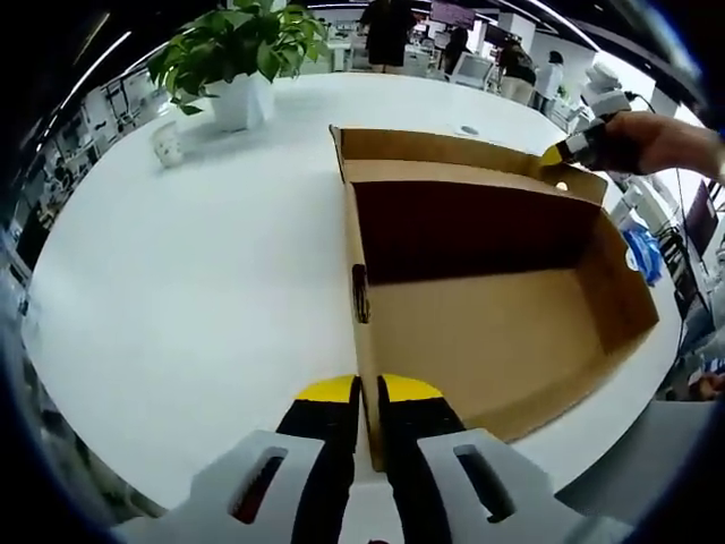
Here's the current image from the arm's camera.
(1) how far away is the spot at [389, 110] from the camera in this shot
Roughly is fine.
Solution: The spot at [389, 110] sits about 45cm away.
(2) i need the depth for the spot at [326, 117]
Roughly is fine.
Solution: Estimated at 41cm.
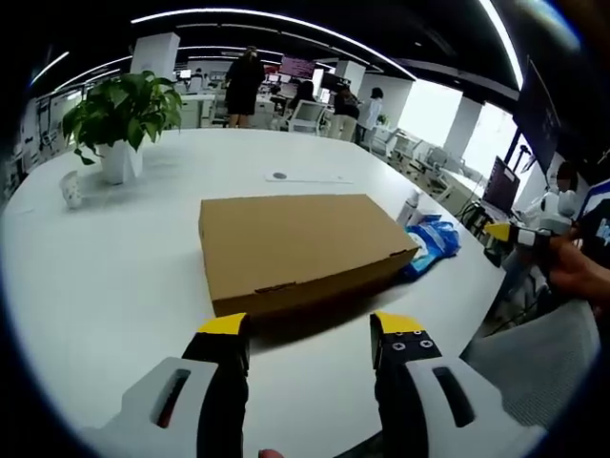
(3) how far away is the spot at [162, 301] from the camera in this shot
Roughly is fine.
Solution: The spot at [162, 301] sits about 20cm away.
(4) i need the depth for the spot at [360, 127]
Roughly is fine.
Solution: Estimated at 338cm.
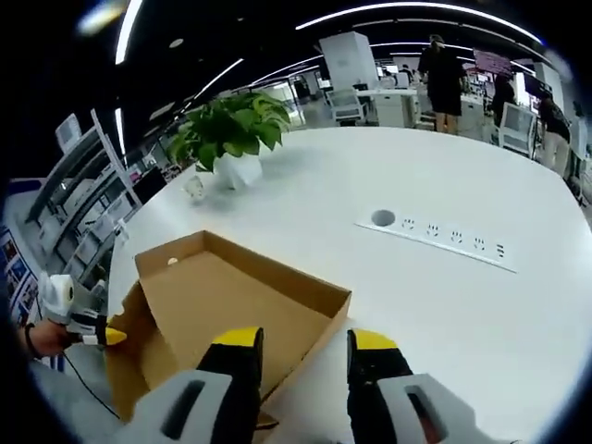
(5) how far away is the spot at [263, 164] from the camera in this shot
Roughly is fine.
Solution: The spot at [263, 164] sits about 70cm away.
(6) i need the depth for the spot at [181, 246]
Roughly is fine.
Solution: Estimated at 31cm.
